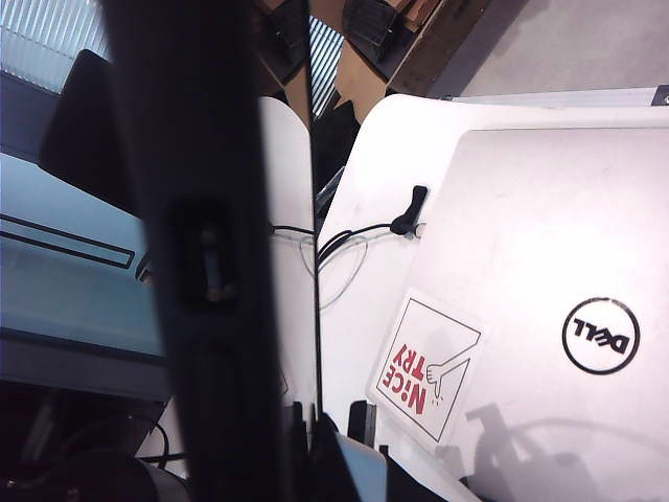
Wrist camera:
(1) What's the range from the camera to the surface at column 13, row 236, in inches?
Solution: 119.7 in
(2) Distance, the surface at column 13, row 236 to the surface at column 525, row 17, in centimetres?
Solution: 315.9 cm
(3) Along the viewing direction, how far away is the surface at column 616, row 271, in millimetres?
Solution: 248 mm
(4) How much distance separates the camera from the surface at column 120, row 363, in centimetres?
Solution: 303.8 cm
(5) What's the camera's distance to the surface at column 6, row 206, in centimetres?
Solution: 286.9 cm
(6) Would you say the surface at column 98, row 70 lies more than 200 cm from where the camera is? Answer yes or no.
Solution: no
